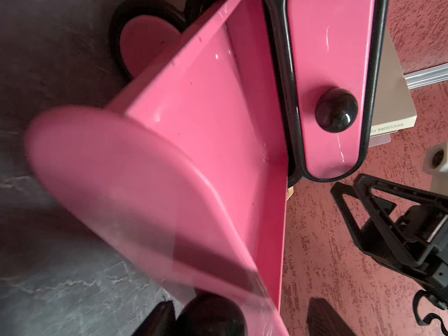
### In a straight line, how far is the round black knob located at <337, 108> from the fingertips? Round it. Spell it out.
fourteen centimetres

